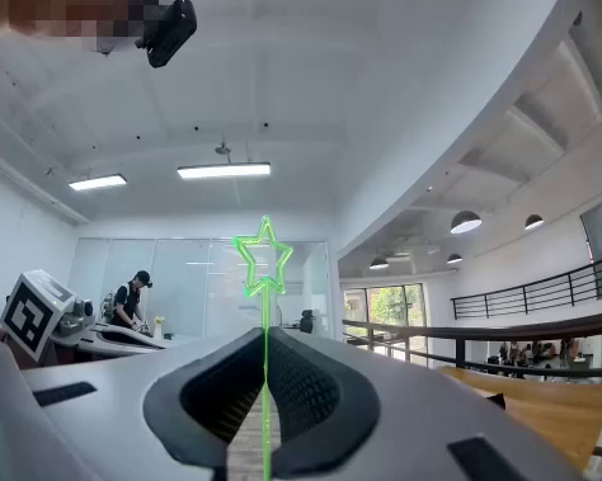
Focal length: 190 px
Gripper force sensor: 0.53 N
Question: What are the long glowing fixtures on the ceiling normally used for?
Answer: They are normally used to light up a room.

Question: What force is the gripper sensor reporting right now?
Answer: The gripper force sensor reports 0.53 N.

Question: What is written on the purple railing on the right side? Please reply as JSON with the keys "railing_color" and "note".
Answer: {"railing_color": "dark brown or black", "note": "The railing is not purple, and no writing can be seen on it."}

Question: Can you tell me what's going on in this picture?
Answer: A gripper's dark, textured fingers are in front of a green star-topped stick in a bright white indoor space, with a person in a cap working at a table in the background.

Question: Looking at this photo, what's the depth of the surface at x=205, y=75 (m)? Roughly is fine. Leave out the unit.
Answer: 1.7

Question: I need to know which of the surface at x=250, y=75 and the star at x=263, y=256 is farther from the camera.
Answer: star at x=263, y=256

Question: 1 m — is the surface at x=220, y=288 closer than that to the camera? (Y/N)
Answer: N

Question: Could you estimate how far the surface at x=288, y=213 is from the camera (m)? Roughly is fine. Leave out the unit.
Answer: 3.4

